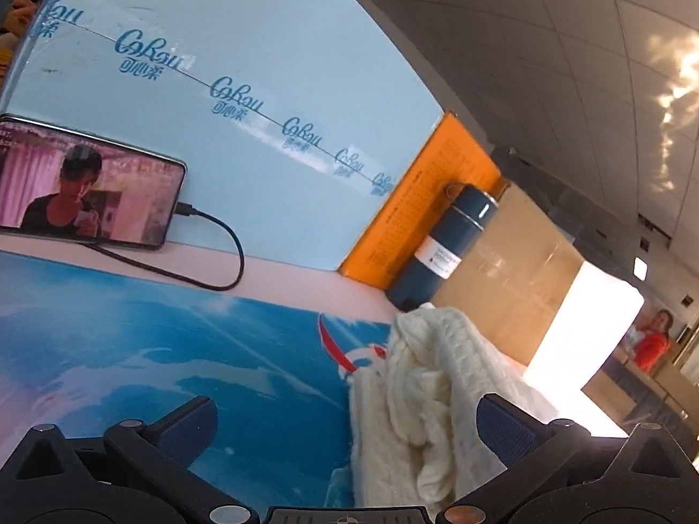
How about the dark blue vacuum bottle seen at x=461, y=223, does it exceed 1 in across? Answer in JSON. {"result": true}
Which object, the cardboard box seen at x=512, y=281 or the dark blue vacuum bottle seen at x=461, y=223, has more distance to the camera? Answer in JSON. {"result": "cardboard box"}
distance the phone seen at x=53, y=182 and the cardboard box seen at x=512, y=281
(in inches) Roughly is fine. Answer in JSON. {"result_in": 29}
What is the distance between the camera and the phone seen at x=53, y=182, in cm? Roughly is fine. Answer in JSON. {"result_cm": 20}
